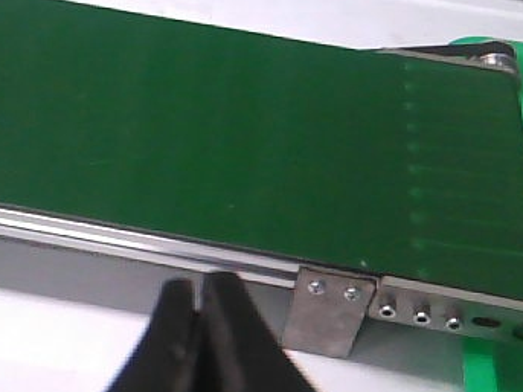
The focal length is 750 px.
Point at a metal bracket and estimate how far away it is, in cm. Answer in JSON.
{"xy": [330, 299], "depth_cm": 33.7}
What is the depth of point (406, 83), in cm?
40.7
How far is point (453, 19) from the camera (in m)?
0.563
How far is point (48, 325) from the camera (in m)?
0.374
